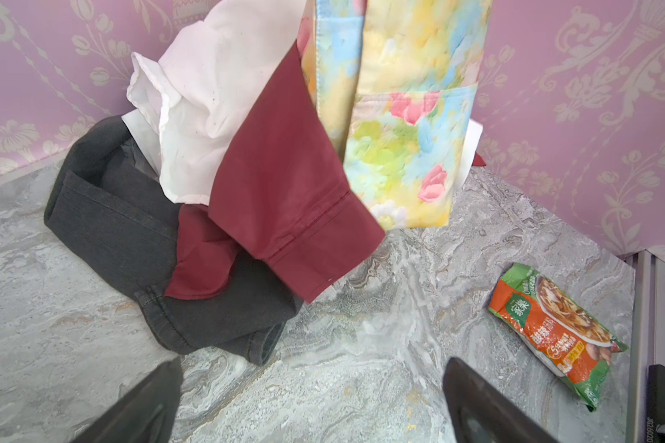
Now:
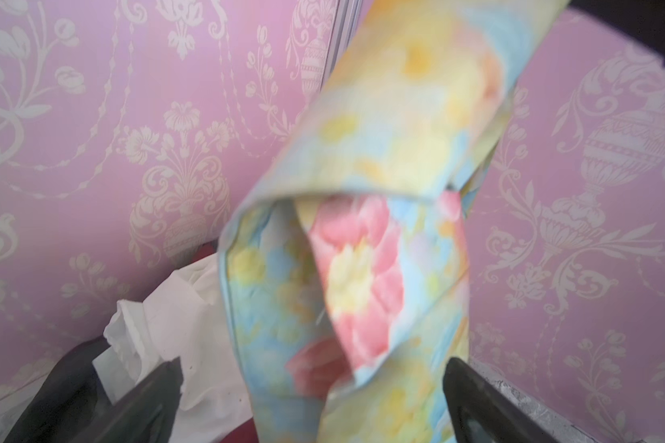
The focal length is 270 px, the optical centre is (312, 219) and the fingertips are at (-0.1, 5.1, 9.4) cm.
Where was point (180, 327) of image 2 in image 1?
[197, 64]
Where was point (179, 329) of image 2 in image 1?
[196, 67]
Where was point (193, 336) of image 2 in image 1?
[212, 68]
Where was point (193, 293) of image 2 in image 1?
[209, 29]
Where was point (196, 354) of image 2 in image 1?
[216, 85]
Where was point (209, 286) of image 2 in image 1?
[223, 21]
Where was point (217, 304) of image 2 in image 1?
[234, 36]
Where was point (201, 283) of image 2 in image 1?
[214, 19]
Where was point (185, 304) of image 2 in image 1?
[200, 41]
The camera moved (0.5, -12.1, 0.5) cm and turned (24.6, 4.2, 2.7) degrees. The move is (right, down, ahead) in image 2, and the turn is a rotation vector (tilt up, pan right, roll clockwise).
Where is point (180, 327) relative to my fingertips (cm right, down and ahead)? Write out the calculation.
Same point in image 1: (197, 64)
Lens distortion: small, but non-square pixels can throw off triangulation
Depth ~ 29.5 cm
Right of the camera ~ -14.5 cm
Down from the camera ~ 11.0 cm
From the fingertips = (right, down, depth) - fingertips = (-14.5, 11.0, 29.5) - (-0.1, 5.1, 9.4) = (-14.4, 5.9, 20.1) cm
Between the fingers? no
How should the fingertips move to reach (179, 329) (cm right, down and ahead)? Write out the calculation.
Same point in image 1: (196, 67)
Lens distortion: small, but non-square pixels can throw off triangulation
Depth ~ 29.5 cm
Right of the camera ~ -14.6 cm
Down from the camera ~ 11.3 cm
From the fingertips = (right, down, depth) - fingertips = (-14.6, 11.3, 29.5) - (-0.1, 5.1, 9.4) = (-14.5, 6.2, 20.1) cm
Between the fingers? no
